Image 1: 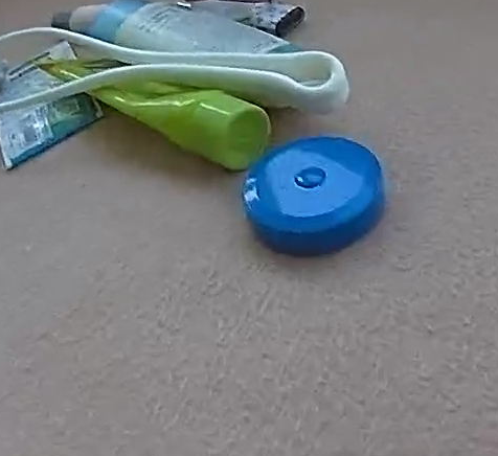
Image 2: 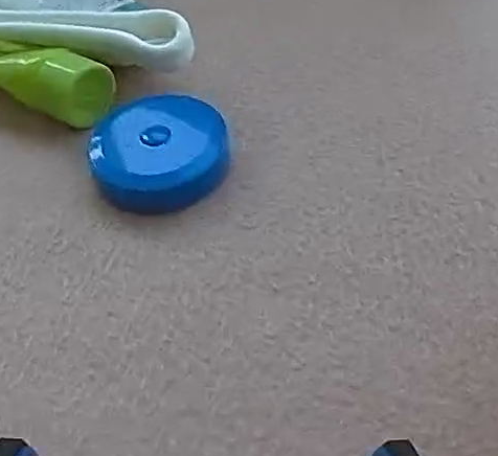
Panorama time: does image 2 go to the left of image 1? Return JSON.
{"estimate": "no"}
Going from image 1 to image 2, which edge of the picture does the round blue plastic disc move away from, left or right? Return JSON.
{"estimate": "right"}
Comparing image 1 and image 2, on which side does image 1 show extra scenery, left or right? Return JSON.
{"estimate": "left"}
